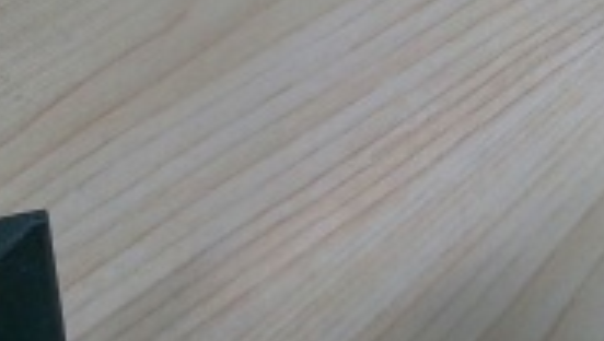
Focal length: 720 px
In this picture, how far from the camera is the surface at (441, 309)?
Around 10.4 centimetres.
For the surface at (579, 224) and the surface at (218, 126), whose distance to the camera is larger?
The surface at (218, 126) is more distant.
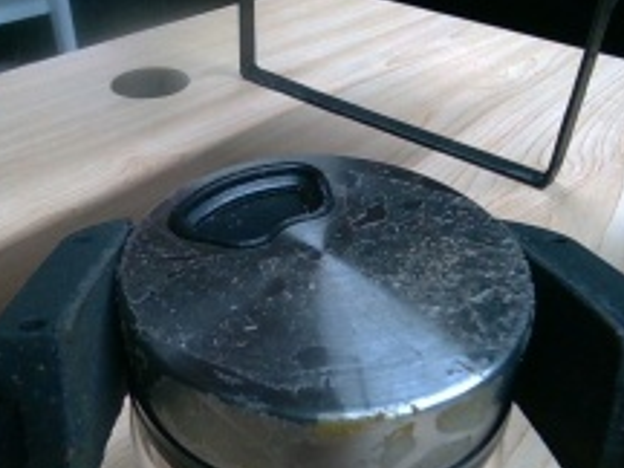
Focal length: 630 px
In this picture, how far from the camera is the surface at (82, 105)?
Around 33.0 centimetres.
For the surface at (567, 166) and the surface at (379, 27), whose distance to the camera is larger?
The surface at (379, 27) is more distant.
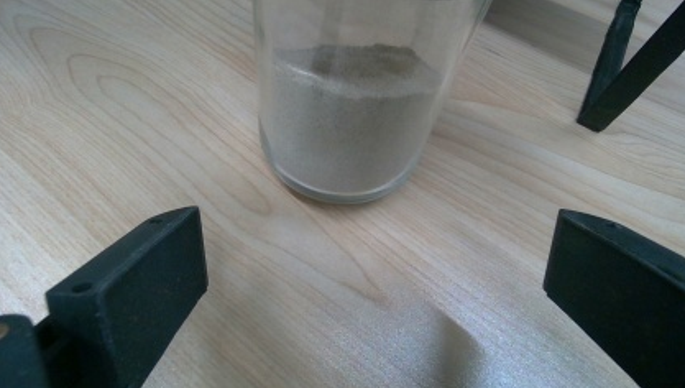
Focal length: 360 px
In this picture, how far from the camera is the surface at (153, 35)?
Around 21.2 centimetres.
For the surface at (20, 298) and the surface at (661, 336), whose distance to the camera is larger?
The surface at (20, 298) is more distant.
